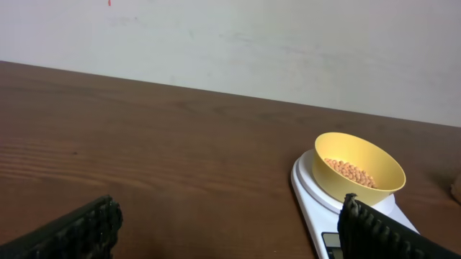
The bowl at (381, 183), left or right of the fingertips, and how much, in cm? Round it.
Answer: right by 21
What's the remaining forward stroke to the bowl at (381, 183), in cm? Round it. Digits only.
Answer: 19
